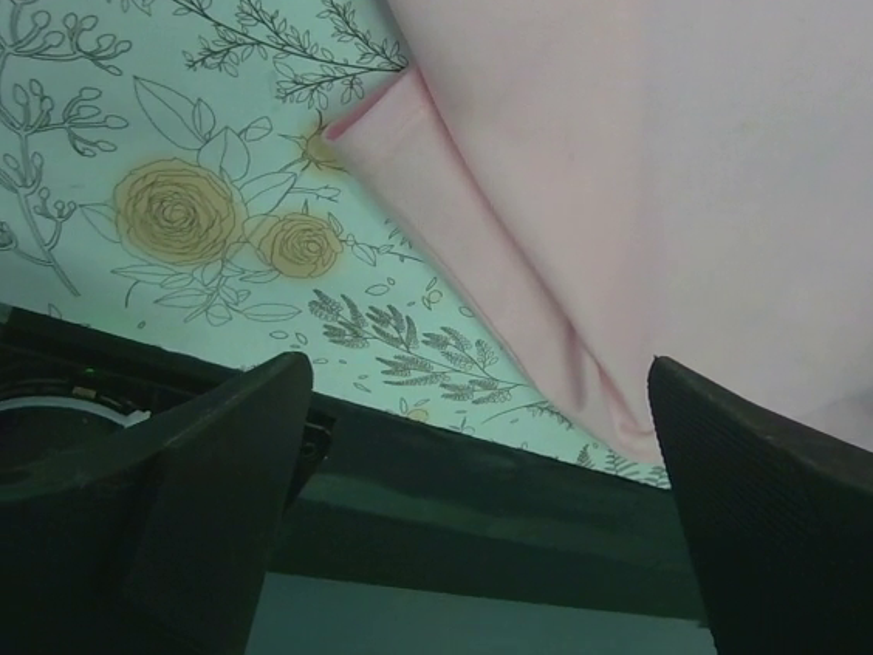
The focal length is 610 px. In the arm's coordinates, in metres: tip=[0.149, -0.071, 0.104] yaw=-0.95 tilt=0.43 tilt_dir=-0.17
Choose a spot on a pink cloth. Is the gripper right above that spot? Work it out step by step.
Pink cloth: at (689, 141)
Where the gripper would land: (407, 227)
Offset right in the picture ≈ 0.115 m
Offset up in the picture ≈ 0.017 m
Picture right, in the arm's axes = (cos(yaw), sin(yaw)) = (cos(-0.95), sin(-0.95)) = (0.582, -0.813)
Picture up, in the arm's axes = (-sin(yaw), cos(yaw)) = (0.813, 0.582)
Move = offset right × picture right + offset up × picture up = 0.115 × (0.582, -0.813) + 0.017 × (0.813, 0.582) = (0.081, -0.084) m
New position = tip + move = (0.149, -0.071) + (0.081, -0.084) = (0.230, -0.155) m
Length of the move = √(0.081² + (-0.084)²) = 0.117 m
Lined up (within 0.02 m)? 0.117 ≥ 0.02, so no
